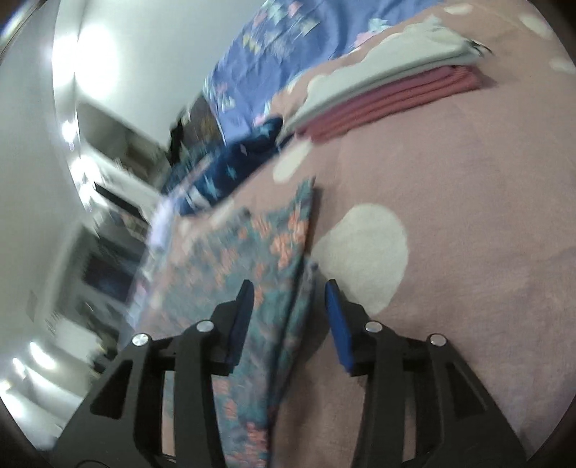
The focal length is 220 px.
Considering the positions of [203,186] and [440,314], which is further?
[203,186]

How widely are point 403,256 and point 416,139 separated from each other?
0.275ft

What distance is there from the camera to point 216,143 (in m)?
1.219

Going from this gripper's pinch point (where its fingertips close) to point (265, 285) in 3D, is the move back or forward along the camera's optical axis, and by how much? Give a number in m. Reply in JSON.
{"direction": "forward", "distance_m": 0.023}

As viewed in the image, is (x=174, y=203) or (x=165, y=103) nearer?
(x=174, y=203)

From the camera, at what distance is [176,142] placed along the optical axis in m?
1.368

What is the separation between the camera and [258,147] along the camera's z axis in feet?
1.370

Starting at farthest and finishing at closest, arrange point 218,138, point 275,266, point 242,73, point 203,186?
point 218,138 > point 242,73 > point 203,186 > point 275,266

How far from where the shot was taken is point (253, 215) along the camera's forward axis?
0.826 ft

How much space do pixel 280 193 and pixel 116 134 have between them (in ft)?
14.269

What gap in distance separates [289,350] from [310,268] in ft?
0.165

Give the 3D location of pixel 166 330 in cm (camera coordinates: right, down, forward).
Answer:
(-23.8, 19.8, 34.9)

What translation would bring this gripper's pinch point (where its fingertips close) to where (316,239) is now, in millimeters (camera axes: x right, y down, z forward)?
(17, -29, 18)

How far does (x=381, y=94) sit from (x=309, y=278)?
0.160 m

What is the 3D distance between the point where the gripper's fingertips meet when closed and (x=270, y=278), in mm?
26

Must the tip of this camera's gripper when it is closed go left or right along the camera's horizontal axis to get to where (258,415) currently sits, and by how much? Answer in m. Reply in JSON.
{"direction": "left", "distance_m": 0.019}

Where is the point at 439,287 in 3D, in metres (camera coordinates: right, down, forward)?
(0.064, 0.025, 0.076)

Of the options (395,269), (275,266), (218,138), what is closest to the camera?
(395,269)

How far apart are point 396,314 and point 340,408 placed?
52 mm

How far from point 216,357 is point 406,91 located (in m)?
0.210

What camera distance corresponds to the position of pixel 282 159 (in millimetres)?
273

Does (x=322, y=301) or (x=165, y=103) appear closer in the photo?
(x=322, y=301)

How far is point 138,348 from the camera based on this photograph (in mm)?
57

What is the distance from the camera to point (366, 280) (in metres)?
0.105

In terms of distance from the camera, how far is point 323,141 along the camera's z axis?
0.706 feet

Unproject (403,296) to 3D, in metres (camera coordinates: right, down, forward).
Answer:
(0.051, 0.030, 0.087)

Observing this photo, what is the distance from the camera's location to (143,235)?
3921 millimetres
